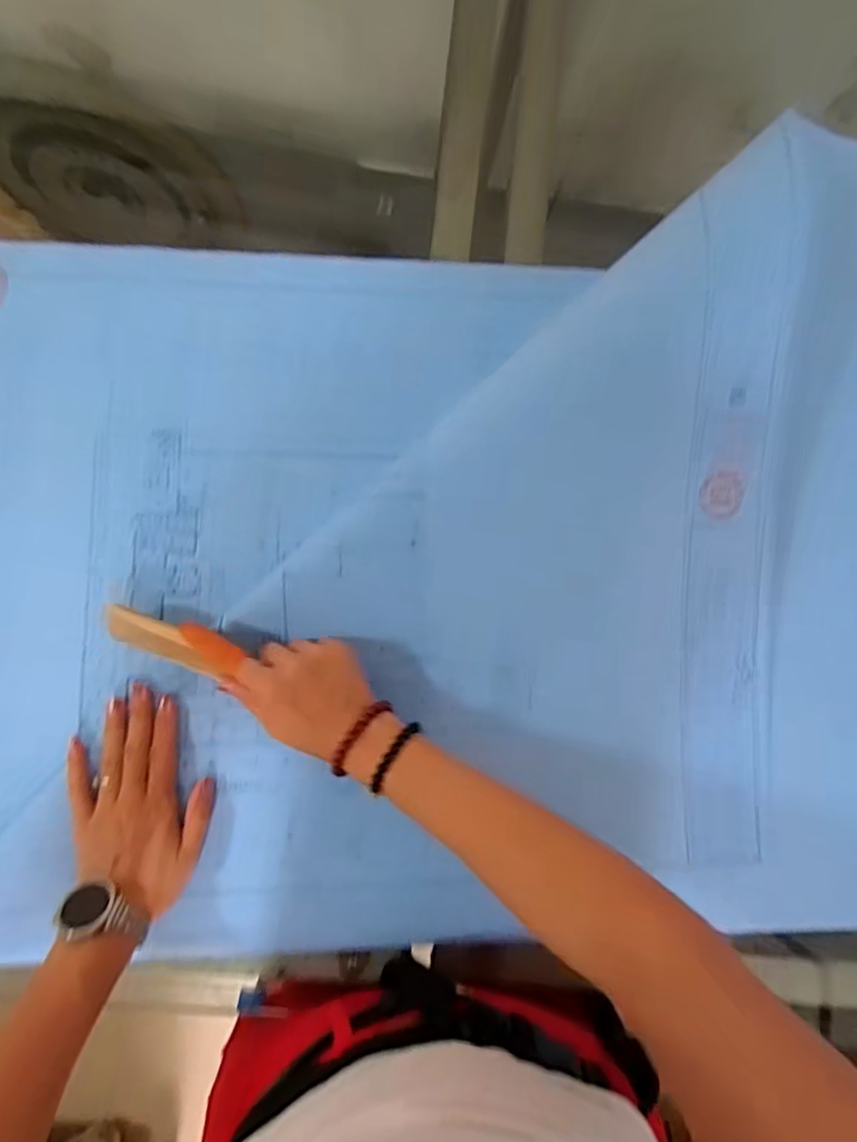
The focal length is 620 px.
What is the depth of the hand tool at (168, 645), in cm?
49.2
